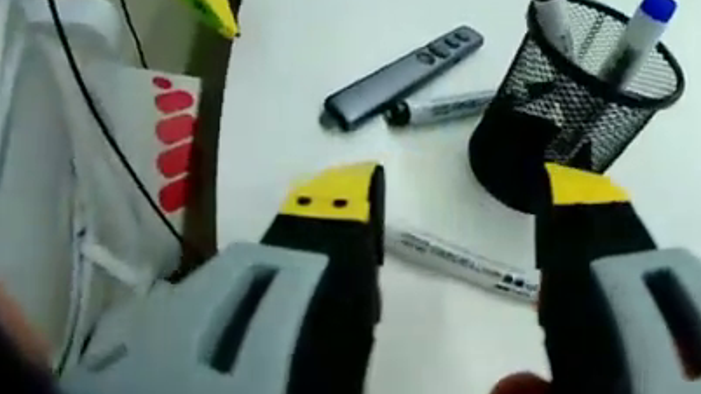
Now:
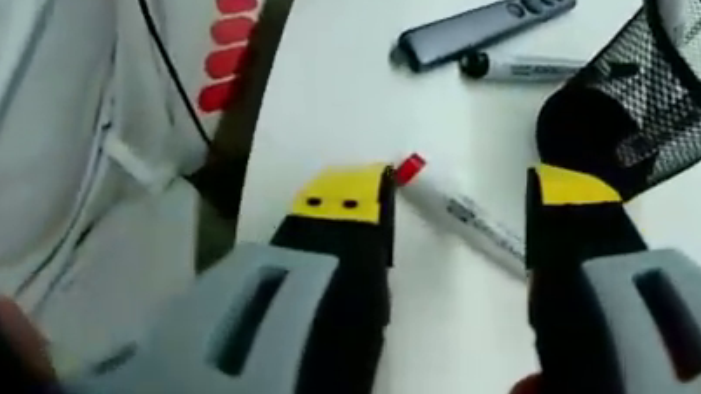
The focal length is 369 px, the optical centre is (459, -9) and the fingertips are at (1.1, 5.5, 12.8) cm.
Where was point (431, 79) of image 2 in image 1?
[361, 134]
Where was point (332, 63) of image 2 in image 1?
[269, 137]
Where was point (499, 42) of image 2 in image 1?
[416, 90]
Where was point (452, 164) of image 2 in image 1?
[397, 205]
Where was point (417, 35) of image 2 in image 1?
[340, 98]
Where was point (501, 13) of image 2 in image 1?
[413, 63]
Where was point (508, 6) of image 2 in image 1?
[418, 56]
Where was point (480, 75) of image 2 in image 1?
[405, 123]
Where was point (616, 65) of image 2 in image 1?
[531, 86]
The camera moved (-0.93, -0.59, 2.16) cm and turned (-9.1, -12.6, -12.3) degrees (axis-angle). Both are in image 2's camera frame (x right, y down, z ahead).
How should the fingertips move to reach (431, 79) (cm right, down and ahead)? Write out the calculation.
Match in image 1: (361, 134)
Lens distortion: too large to triangulate
Depth by eye ≈ 18.9 cm
Right of the camera = (x − centre x) × depth / focal length = (431 − 459) × 18.9 / 369 = -1.4 cm
Down from the camera = (y − centre y) × depth / focal length = (79 − (-9)) × 18.9 / 369 = 4.5 cm
From the fingertips = (right, down, depth) − fingertips = (-1.4, 4.5, 18.9) − (1.1, 5.5, 12.8) = (-2.5, -1.0, 6.1) cm
Between the fingers? no
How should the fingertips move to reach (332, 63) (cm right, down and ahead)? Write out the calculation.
Match in image 1: (269, 137)
Lens distortion: too large to triangulate
Depth by eye ≈ 17.3 cm
Right of the camera ≈ -6.3 cm
Down from the camera ≈ 3.6 cm
From the fingertips = (right, down, depth) − fingertips = (-6.3, 3.6, 17.3) − (1.1, 5.5, 12.8) = (-7.4, -1.9, 4.5) cm
Between the fingers? no
